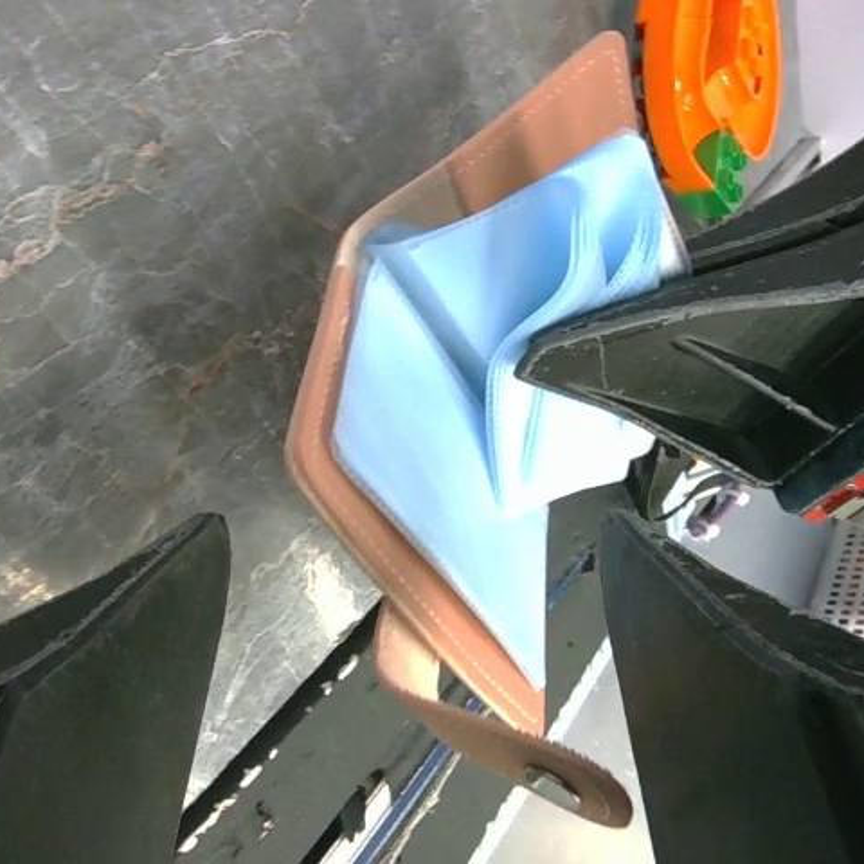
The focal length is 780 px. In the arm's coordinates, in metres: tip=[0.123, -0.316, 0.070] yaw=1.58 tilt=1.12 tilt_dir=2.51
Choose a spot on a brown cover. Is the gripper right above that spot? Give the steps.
Brown cover: pixel (575, 108)
Where the gripper would land: (407, 531)
Error right in the picture ≈ 0.067 m
Error up in the picture ≈ 0.095 m
Picture right, in the arm's axes = (cos(yaw), sin(yaw)) = (cos(1.58), sin(1.58)) = (-0.009, 1.000)
Picture up, in the arm's axes = (-sin(yaw), cos(yaw)) = (-1.000, -0.009)
Move = error right × picture right + error up × picture up = 0.067 × (-0.009, 1.000) + 0.095 × (-1.000, -0.009) = (-0.096, 0.066) m
Target = tip + move = (0.123, -0.316) + (-0.096, 0.066) = (0.027, -0.250) m
Distance to move = √((-0.096)² + 0.066²) = 0.116 m
Lined up (within 0.02 m)? 0.116 ≥ 0.02, so no
